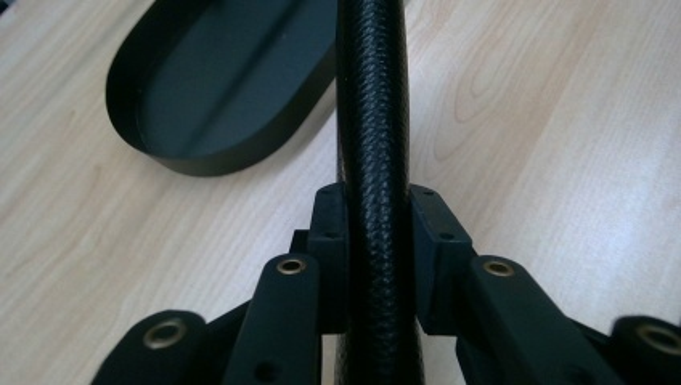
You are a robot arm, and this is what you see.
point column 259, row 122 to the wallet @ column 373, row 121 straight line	16.9 centimeters
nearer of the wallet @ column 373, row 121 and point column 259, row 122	The wallet @ column 373, row 121
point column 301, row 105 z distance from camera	23.0 centimeters
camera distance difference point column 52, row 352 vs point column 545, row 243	3.2 centimeters
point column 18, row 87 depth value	31.5 centimeters
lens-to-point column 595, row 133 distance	20.4 centimeters
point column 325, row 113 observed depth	24.4 centimeters
